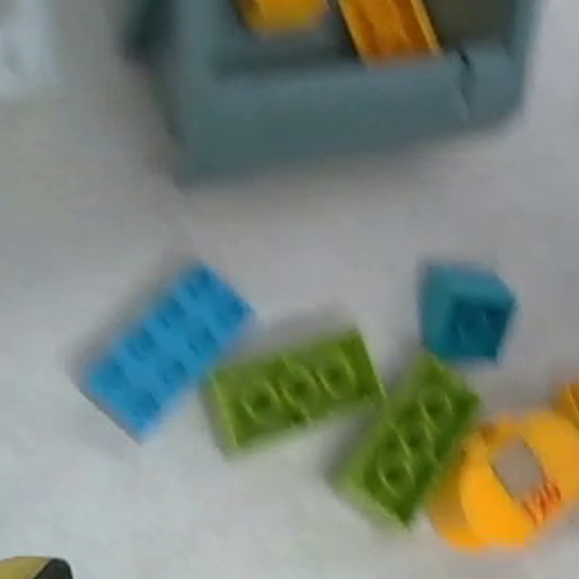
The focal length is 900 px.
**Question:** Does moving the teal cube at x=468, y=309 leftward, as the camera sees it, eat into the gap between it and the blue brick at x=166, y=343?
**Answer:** yes

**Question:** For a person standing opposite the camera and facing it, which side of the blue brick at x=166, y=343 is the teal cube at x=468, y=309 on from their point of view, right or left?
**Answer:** left

